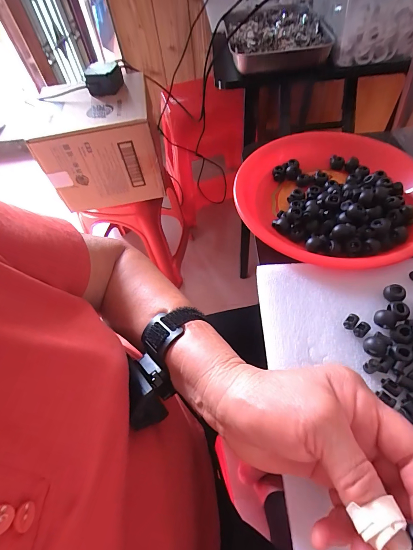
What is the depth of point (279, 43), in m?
0.583
